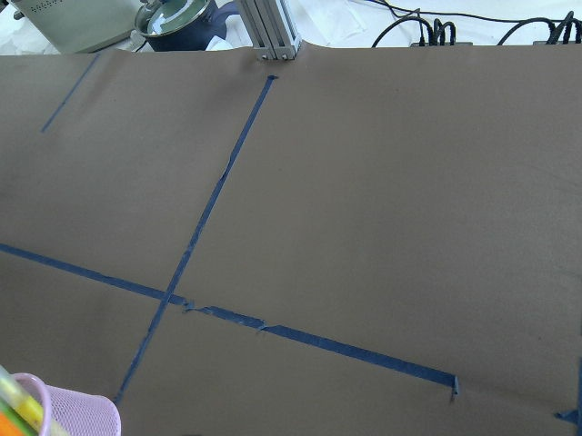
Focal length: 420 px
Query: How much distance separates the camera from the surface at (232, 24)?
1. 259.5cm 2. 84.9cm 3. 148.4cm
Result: 2
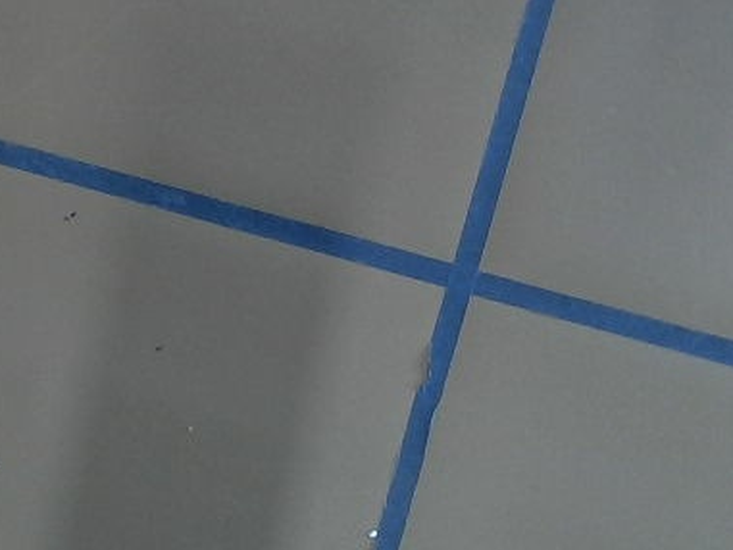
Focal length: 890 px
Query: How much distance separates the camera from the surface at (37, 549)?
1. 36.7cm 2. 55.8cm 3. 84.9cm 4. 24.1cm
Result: 1
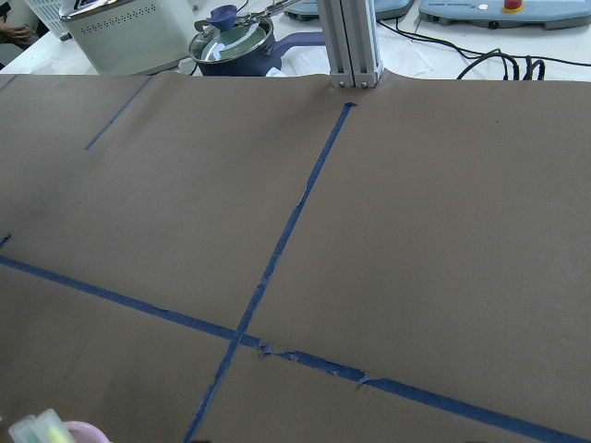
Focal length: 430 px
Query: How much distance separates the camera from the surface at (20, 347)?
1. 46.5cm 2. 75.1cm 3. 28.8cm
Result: 1
